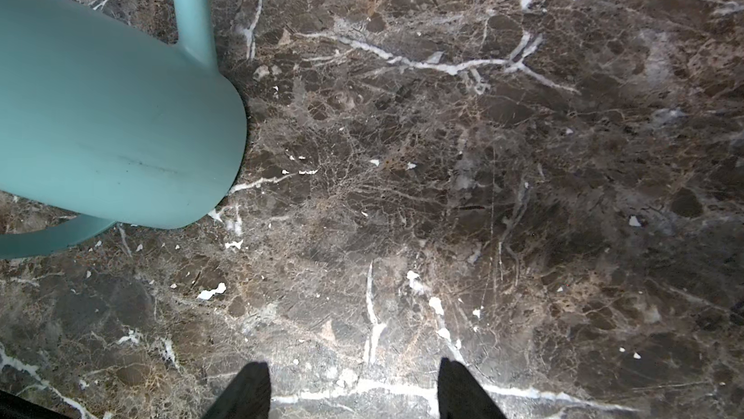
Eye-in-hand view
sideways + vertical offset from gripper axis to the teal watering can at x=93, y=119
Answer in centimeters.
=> Left by 14.9cm and up by 4.9cm
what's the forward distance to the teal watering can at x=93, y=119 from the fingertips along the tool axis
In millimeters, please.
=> About 111mm
